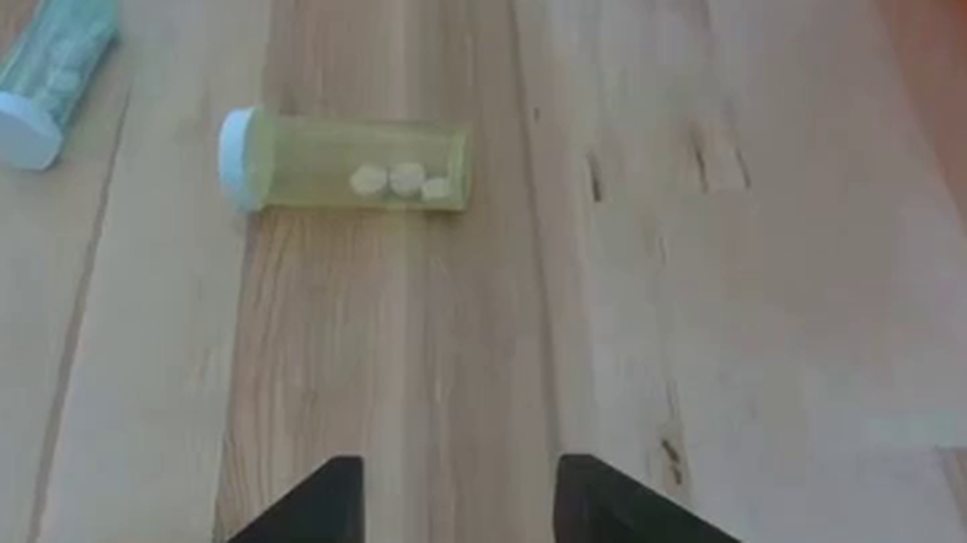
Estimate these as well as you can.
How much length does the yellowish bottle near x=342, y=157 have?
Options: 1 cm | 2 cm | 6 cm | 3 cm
6 cm

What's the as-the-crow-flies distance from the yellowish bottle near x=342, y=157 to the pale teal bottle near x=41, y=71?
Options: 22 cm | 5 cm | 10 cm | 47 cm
10 cm

